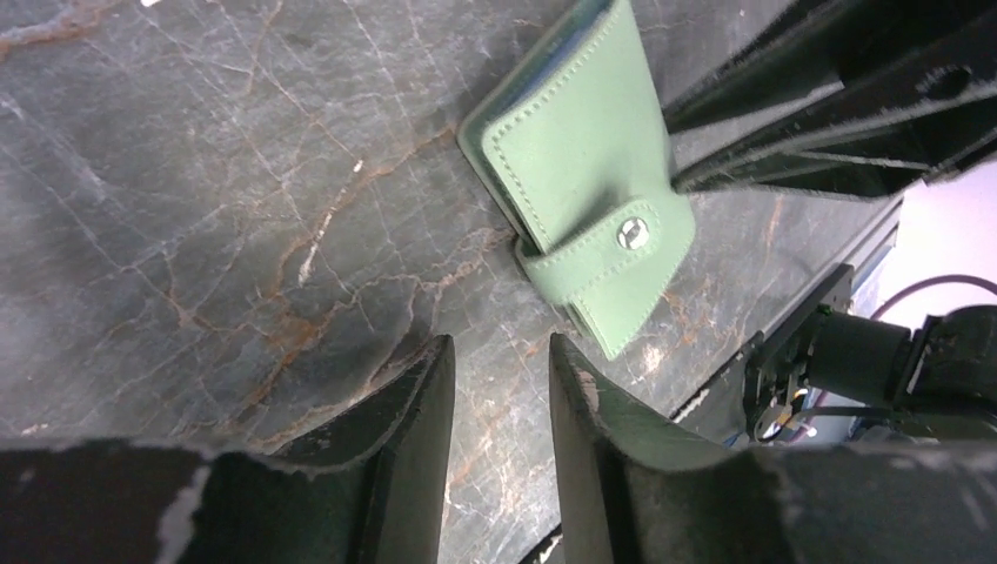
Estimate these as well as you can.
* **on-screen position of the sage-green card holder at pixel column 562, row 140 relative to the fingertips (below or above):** Above.
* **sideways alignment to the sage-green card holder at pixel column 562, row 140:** 0.018 m right.
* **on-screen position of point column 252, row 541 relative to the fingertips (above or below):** Below.
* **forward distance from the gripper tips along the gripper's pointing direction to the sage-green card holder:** 0.042 m.
